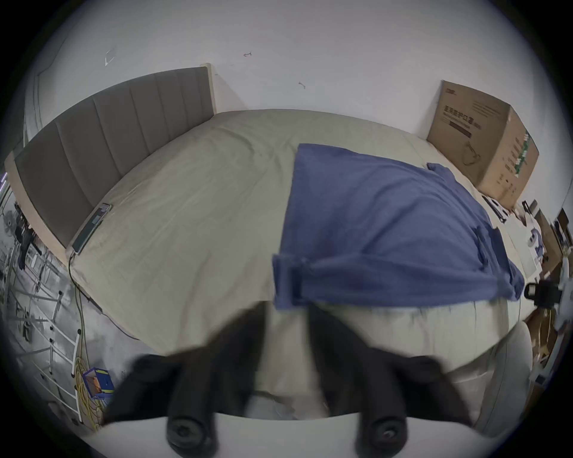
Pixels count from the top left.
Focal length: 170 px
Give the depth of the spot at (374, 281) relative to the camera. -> 6.5 in or so.
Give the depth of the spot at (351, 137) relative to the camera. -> 21.2 in or so.
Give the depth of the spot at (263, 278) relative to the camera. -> 7.7 in or so.
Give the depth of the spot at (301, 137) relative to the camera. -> 19.7 in or so.
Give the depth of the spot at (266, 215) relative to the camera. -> 10.4 in or so.
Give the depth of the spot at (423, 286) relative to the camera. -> 6.4 in or so.
